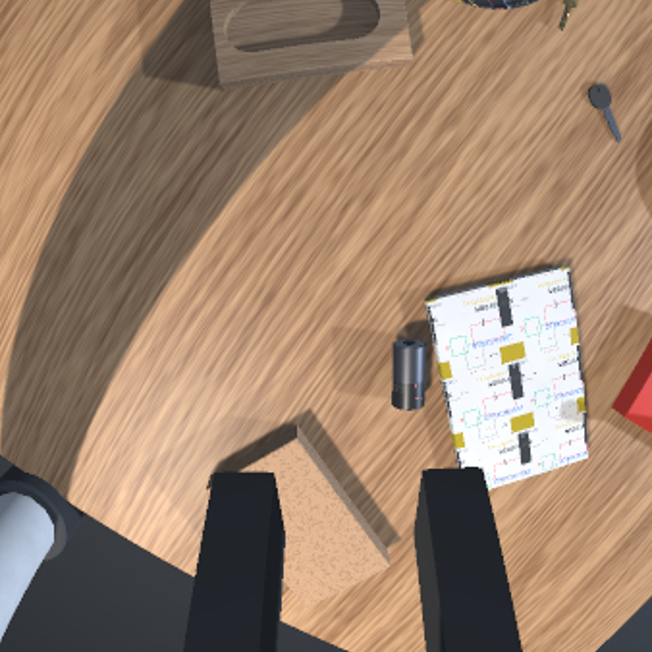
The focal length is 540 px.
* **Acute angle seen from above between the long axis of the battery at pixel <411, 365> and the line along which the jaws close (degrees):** 90°
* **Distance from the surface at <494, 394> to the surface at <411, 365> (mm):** 82 millimetres
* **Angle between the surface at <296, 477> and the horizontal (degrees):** 0°
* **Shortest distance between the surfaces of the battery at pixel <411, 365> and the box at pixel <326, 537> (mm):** 75 millimetres
